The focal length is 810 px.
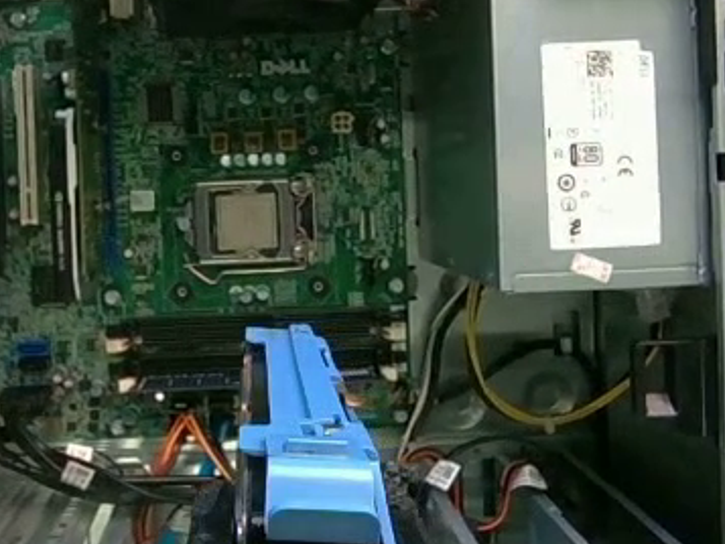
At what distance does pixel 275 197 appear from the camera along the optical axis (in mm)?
433

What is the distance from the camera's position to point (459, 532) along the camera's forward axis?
35.5cm

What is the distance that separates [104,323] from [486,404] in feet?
0.680

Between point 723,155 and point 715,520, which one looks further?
point 715,520

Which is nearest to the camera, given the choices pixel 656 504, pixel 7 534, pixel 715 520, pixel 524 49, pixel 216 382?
pixel 524 49

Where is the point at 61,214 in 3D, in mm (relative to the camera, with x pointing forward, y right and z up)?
(353, -137, 26)

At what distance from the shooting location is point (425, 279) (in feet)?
1.520

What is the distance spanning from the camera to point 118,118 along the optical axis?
420 millimetres

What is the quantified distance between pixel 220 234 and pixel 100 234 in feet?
0.223

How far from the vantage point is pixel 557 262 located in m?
0.315

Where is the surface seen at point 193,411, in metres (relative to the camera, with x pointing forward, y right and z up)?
(0.426, -0.090, -0.074)

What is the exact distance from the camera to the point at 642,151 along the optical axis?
1.034 feet

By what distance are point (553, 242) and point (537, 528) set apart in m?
0.155

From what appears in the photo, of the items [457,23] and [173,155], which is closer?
[457,23]

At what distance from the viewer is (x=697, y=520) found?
1.149 feet

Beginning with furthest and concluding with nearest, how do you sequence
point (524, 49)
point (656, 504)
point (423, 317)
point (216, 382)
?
point (423, 317) > point (216, 382) > point (656, 504) > point (524, 49)

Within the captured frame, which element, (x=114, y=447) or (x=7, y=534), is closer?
(x=7, y=534)

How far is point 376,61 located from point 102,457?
0.841 ft

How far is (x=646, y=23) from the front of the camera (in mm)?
311

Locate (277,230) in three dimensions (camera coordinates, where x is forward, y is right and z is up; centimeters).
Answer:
(43.5, -4.7, 2.3)

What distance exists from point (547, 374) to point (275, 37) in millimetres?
243

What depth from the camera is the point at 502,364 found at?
0.474 m

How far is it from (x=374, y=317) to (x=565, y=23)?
19.5 cm
